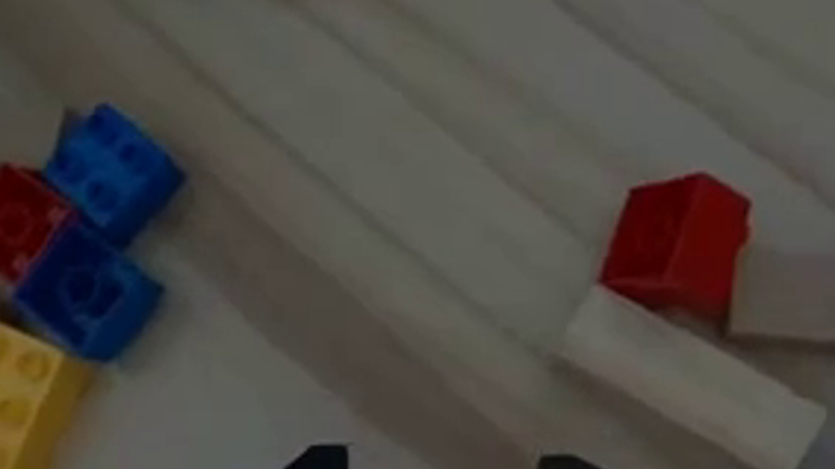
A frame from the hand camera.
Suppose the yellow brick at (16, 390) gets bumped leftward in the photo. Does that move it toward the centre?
no
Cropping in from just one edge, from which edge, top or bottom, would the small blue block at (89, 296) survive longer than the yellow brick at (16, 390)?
bottom
